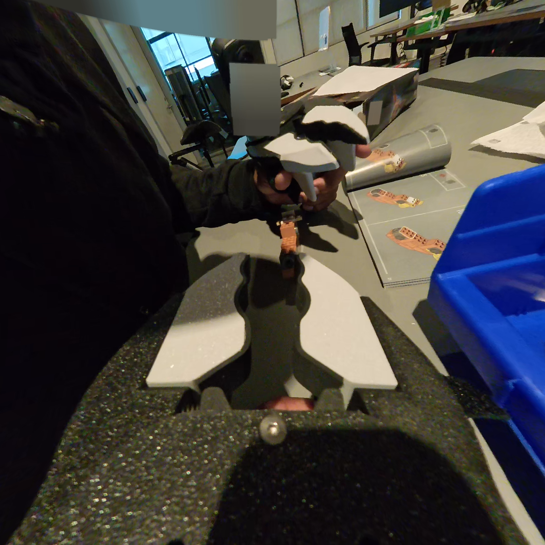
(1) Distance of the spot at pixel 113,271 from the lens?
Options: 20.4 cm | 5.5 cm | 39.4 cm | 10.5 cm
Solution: 20.4 cm
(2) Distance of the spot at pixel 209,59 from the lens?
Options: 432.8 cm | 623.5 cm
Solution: 432.8 cm
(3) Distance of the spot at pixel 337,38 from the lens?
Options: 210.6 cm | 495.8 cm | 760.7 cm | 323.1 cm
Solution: 495.8 cm
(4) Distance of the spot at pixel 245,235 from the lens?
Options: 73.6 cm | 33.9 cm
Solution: 33.9 cm
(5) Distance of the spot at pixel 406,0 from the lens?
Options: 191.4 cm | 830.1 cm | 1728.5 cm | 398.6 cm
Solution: 398.6 cm
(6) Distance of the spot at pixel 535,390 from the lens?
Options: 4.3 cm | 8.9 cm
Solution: 8.9 cm
